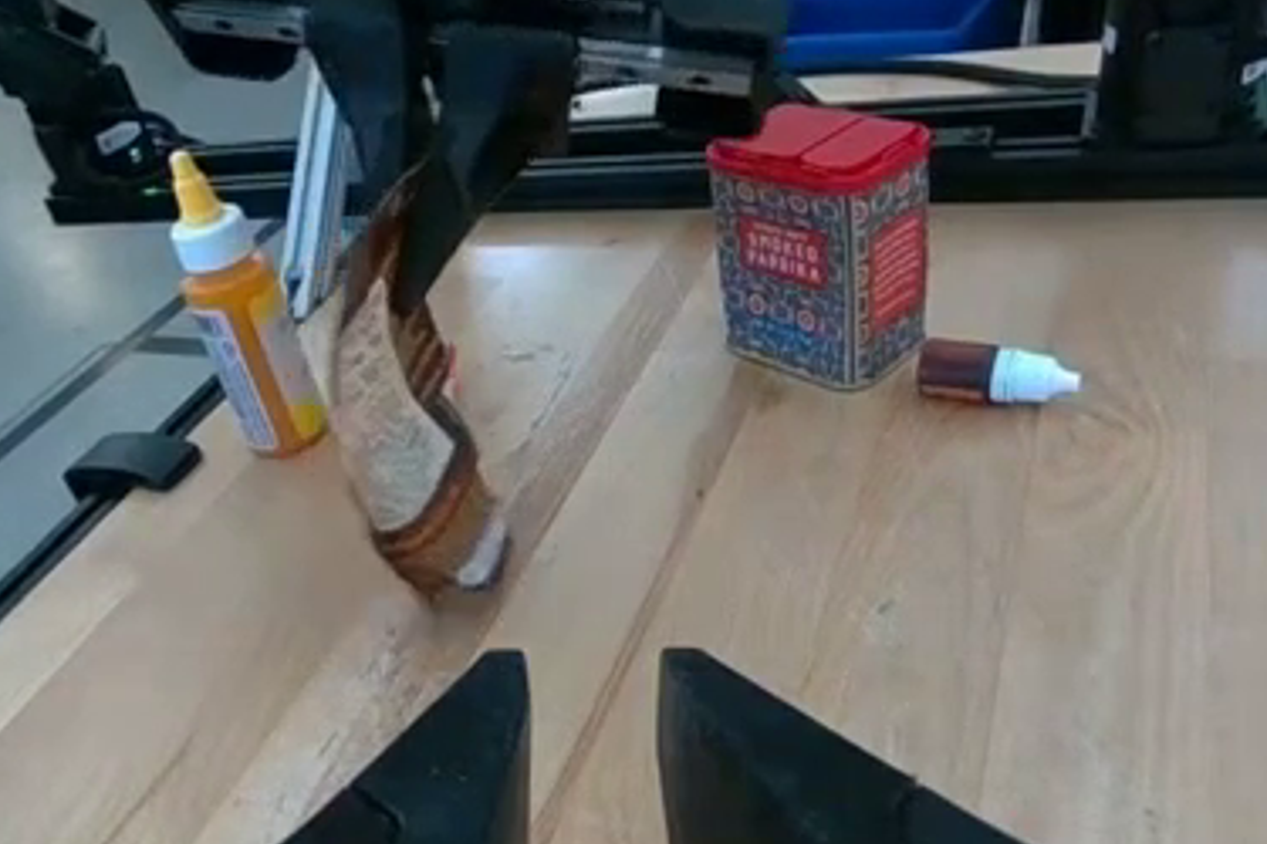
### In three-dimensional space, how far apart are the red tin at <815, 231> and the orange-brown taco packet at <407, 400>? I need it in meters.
0.152

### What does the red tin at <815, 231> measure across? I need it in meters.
0.071

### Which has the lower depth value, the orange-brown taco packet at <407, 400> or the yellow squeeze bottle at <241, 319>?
orange-brown taco packet

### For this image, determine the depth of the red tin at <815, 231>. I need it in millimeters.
359

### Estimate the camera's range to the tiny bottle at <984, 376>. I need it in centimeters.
35.3

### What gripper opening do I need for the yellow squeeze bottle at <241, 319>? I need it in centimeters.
3.4

